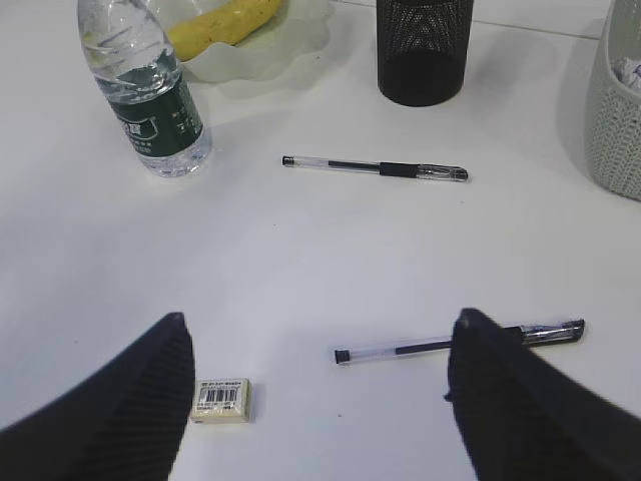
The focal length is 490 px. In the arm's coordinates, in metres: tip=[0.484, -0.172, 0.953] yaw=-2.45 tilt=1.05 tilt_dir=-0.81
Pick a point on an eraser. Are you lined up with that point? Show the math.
Eraser: at (220, 397)
Where the gripper would land if lowered straight down: (356, 460)
Gap right in the image ≈ -0.076 m
Gap up in the image ≈ 0.035 m
Image right, in the arm's axes = (cos(yaw), sin(yaw)) = (cos(-2.45), sin(-2.45)) = (-0.770, -0.638)
Image up, in the arm's axes = (-sin(yaw), cos(yaw)) = (0.638, -0.770)
Move = gap right · image right + gap up · image up = -0.076 · (-0.770, -0.638) + 0.035 · (0.638, -0.770) = (0.081, 0.022) m
New position = tip + move = (0.484, -0.172) + (0.081, 0.022) = (0.565, -0.150) m
Length of the move = √(0.081² + 0.022²) = 0.084 m
Lined up (within 0.02 m)? 0.084 ≥ 0.02, so no
